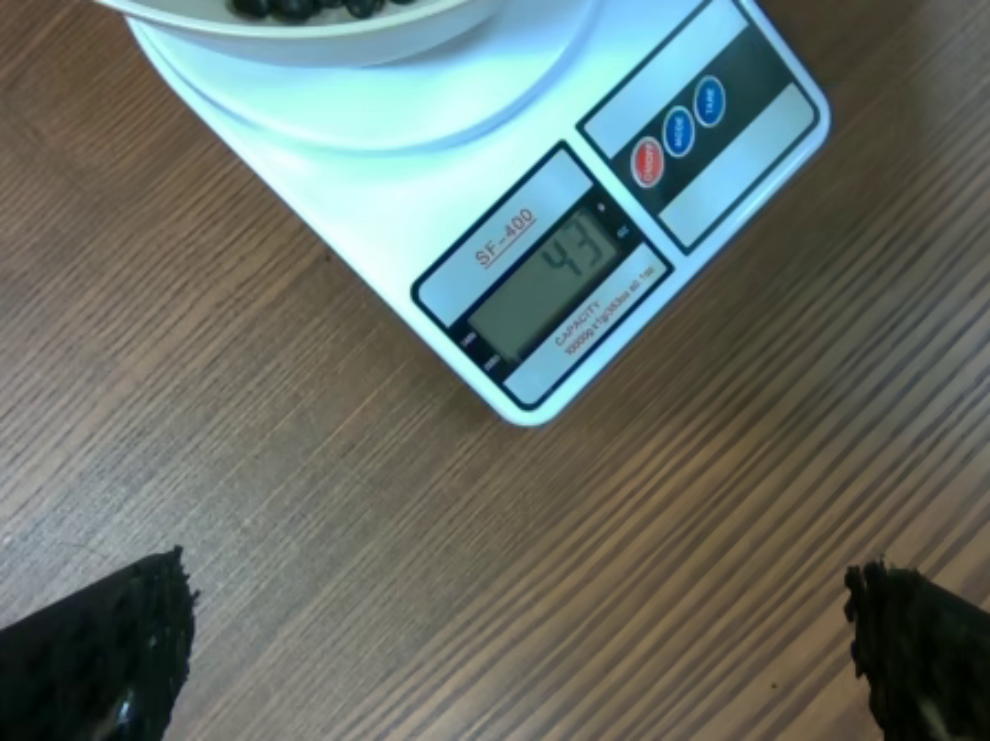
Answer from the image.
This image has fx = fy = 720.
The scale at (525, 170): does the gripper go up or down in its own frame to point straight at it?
up
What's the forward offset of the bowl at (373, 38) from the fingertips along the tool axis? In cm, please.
about 8.2 cm
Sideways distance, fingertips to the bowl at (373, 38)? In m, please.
left 0.032 m
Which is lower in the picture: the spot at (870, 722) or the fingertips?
the spot at (870, 722)
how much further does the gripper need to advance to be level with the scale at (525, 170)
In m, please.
about 0.150 m
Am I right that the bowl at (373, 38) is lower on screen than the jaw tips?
no
